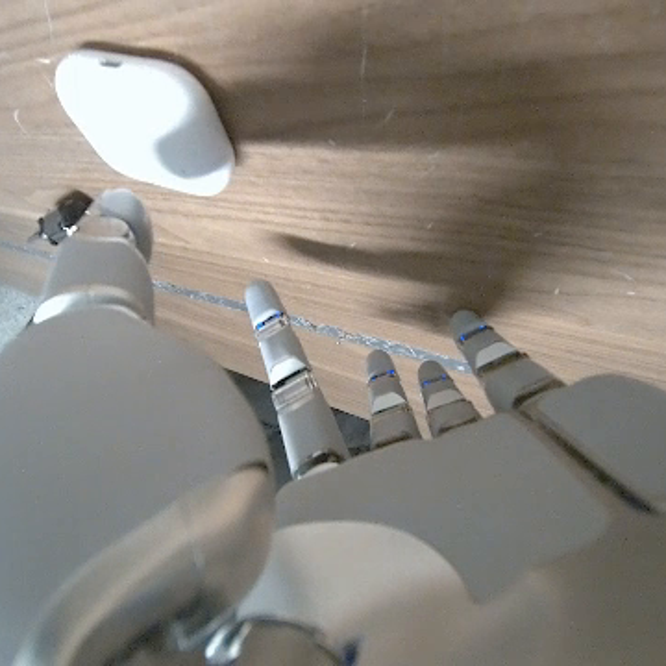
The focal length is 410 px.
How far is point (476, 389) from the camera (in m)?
0.27
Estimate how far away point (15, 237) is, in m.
0.45
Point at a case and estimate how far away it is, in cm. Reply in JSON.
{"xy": [143, 119], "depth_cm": 14.4}
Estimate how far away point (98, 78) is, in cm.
13.8
